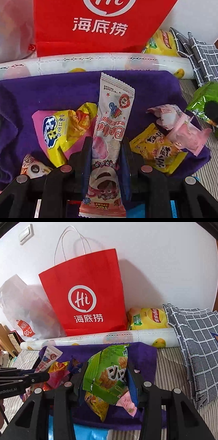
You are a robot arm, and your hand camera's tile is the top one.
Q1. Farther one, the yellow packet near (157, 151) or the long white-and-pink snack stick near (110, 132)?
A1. yellow packet

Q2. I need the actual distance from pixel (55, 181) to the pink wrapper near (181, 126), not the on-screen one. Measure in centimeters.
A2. 19.2

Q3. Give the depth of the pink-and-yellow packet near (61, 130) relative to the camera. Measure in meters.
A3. 0.143

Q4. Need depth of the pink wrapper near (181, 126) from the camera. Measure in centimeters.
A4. 19.9

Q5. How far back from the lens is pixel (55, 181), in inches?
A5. 2.6

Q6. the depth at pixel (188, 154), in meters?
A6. 0.232

